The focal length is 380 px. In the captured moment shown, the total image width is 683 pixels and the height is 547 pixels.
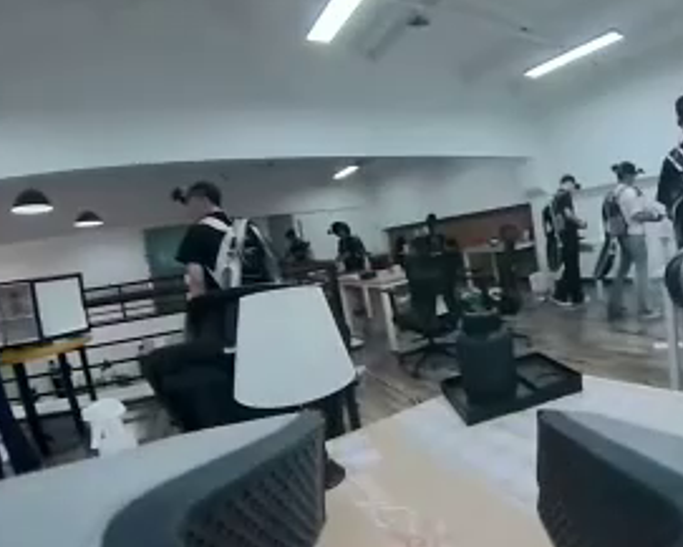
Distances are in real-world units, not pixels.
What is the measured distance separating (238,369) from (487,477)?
464 mm

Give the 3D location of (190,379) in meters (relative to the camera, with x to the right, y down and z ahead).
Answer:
(-0.366, 0.254, 0.920)

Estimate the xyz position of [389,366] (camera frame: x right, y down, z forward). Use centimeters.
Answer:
(41.8, 86.1, 346.7)

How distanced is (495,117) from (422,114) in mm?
1226

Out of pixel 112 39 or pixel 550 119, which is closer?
pixel 112 39

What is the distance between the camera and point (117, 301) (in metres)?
4.272

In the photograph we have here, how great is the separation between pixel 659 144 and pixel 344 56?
396.6 cm

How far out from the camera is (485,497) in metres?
0.544

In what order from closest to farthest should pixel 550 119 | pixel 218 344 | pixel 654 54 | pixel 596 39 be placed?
1. pixel 218 344
2. pixel 596 39
3. pixel 654 54
4. pixel 550 119

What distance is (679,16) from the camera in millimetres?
2590

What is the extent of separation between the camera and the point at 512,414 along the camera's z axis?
780 mm

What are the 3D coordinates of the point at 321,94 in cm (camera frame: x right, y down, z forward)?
(-27.1, -188.7, 384.4)

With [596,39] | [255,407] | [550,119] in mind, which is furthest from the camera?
[550,119]

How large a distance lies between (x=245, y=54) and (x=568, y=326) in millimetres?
4281

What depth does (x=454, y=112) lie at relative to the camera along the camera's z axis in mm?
4439

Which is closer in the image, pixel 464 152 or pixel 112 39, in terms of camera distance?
pixel 112 39

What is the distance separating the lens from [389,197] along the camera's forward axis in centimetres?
545.9

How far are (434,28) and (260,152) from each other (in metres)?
2.381

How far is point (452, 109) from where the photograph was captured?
4.420m

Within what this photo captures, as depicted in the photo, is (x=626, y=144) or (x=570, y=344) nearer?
(x=570, y=344)

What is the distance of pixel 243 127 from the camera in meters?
3.561

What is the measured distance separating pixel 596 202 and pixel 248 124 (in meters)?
4.390

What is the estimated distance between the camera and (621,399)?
2.234 ft
